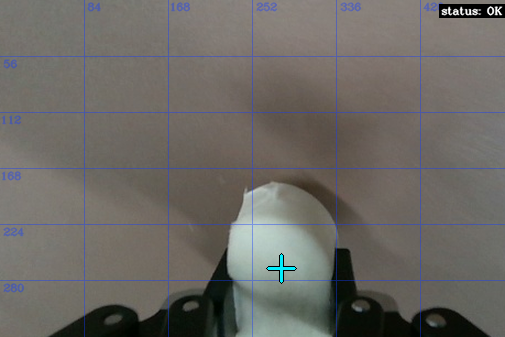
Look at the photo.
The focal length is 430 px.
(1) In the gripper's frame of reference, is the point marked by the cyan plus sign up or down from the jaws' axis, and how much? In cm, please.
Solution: 2.1 cm up
